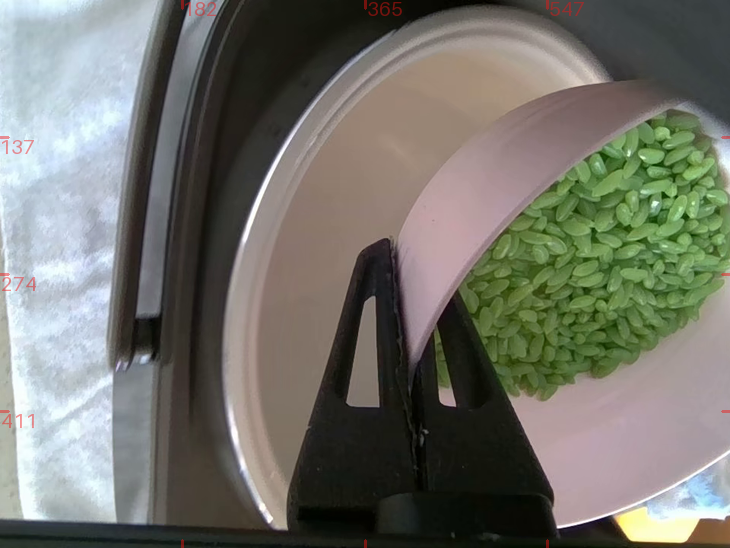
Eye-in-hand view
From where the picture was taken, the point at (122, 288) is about 159mm away.
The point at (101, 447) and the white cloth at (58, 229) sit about 138mm from each other.
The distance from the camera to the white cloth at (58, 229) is 274mm.
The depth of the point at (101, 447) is 304mm.
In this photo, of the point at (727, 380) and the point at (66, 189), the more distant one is the point at (66, 189).
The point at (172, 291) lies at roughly 165mm from the camera.
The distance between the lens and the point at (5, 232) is 271mm.
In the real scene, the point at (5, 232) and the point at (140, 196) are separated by 175mm, point to point.
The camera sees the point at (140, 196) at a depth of 155mm.
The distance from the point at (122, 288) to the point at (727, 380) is 188mm.
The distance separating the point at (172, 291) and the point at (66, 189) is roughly 157mm.
